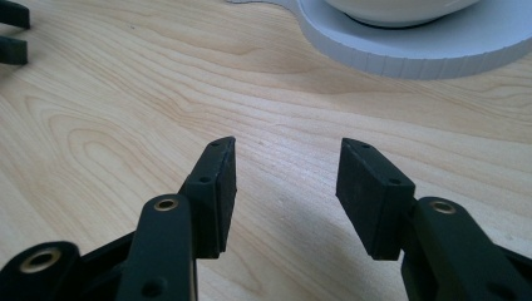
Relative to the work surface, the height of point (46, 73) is 0 mm.
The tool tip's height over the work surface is 30 mm.
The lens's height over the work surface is 128 mm.
